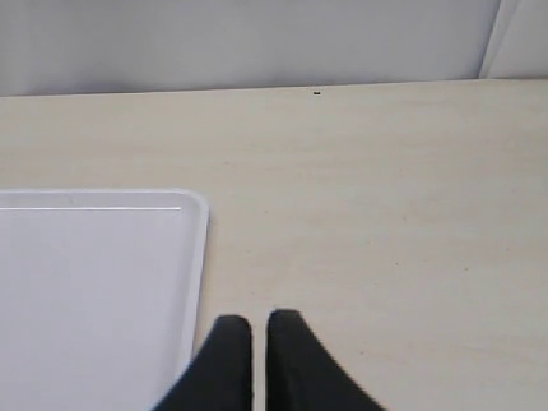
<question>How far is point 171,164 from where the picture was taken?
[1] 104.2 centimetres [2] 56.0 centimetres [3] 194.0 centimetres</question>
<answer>2</answer>
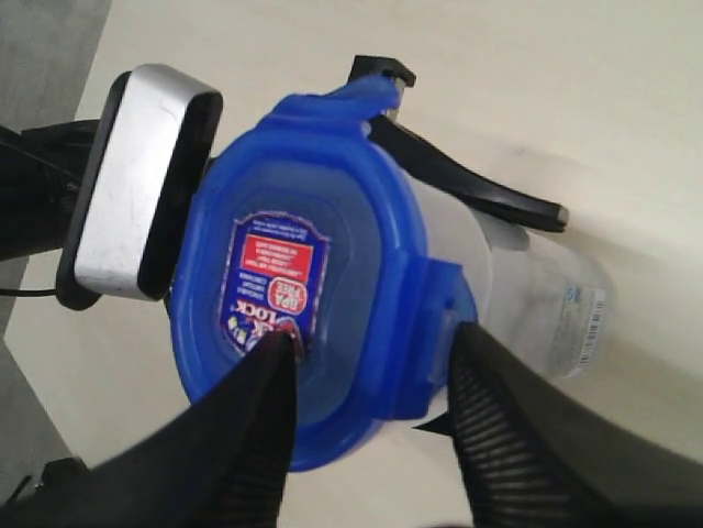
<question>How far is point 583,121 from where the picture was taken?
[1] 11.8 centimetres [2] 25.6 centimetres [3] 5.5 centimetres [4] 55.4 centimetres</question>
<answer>2</answer>
